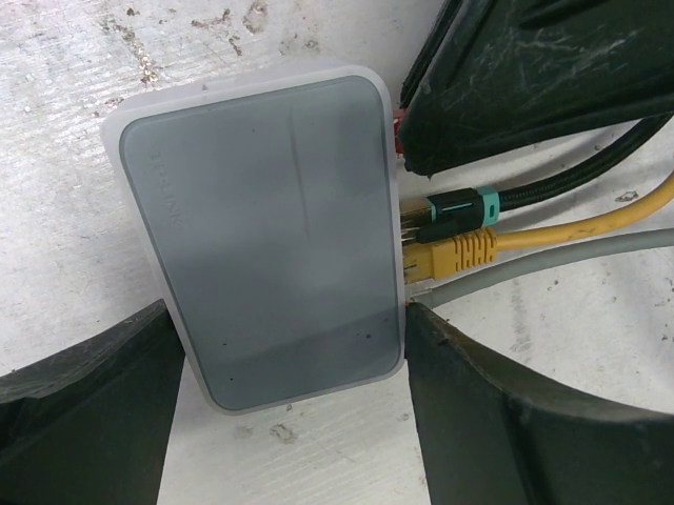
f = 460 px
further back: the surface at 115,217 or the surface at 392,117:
surface at 115,217
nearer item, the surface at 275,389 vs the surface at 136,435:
surface at 136,435
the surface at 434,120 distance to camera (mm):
92
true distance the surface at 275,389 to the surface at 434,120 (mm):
99
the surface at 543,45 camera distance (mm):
83
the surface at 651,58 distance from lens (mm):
80
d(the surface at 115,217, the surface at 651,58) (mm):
145
